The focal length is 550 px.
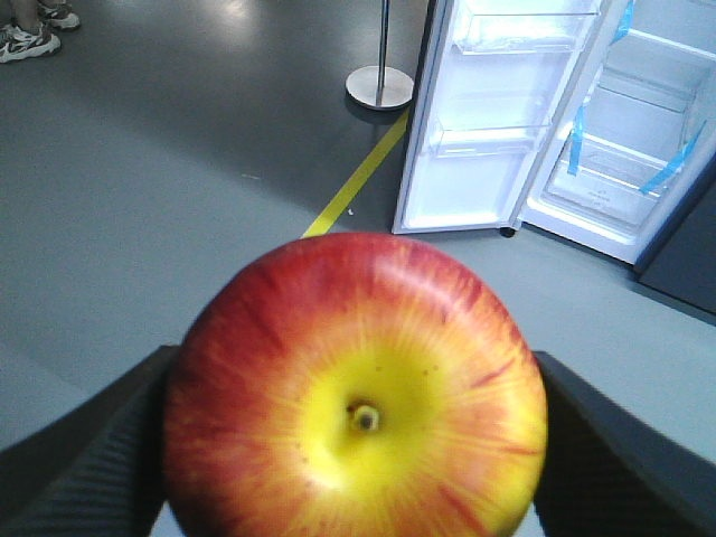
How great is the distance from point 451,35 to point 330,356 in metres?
1.161

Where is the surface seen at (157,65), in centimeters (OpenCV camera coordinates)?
(-80.5, -75.5, 224.4)

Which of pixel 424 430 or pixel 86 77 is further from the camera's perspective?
pixel 86 77

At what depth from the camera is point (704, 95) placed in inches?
61.47

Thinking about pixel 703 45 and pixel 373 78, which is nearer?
pixel 703 45

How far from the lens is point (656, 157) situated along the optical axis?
5.005 feet

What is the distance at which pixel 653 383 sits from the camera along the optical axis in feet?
4.708

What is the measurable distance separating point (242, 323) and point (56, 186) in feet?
6.335

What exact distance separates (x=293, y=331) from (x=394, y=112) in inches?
82.73

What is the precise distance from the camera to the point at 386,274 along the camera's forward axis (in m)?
0.099

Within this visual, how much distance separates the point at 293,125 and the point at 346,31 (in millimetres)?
723

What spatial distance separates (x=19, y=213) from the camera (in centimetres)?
169.0

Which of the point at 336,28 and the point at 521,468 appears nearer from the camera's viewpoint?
the point at 521,468

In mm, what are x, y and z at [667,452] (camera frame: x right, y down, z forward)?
(46, 30, 83)

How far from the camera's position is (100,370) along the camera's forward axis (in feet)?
4.491

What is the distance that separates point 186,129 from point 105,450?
2.047m

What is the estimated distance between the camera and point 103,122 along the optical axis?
1.992m

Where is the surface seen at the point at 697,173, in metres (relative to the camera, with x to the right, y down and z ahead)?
(0.852, -0.195, 1.389)

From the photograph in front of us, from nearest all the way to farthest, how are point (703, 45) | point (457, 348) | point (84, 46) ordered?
point (457, 348)
point (703, 45)
point (84, 46)

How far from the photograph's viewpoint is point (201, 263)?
1598 mm

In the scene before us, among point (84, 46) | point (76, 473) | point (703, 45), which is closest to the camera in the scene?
point (76, 473)

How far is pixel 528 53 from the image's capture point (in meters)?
1.216

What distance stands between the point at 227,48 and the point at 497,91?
4.818 ft
